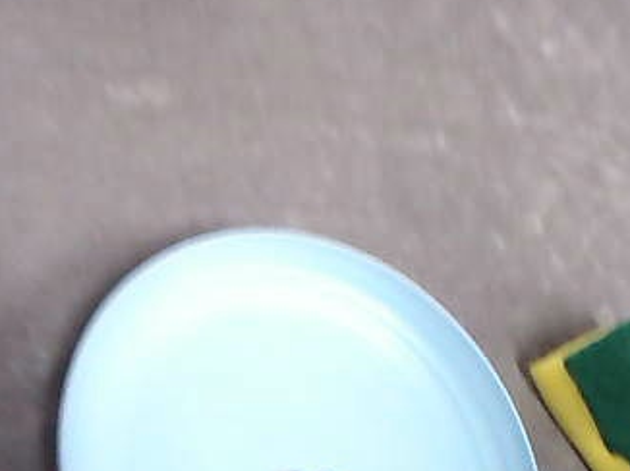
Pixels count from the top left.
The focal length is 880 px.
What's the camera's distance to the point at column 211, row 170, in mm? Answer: roughly 407mm
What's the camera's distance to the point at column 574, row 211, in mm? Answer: roughly 530mm
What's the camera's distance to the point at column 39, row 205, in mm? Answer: roughly 353mm
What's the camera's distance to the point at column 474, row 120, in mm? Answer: roughly 531mm
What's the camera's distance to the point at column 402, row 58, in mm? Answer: roughly 528mm
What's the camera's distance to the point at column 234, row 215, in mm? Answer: roughly 399mm
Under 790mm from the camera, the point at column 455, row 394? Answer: yes
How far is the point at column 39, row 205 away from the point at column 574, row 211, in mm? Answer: roughly 318mm
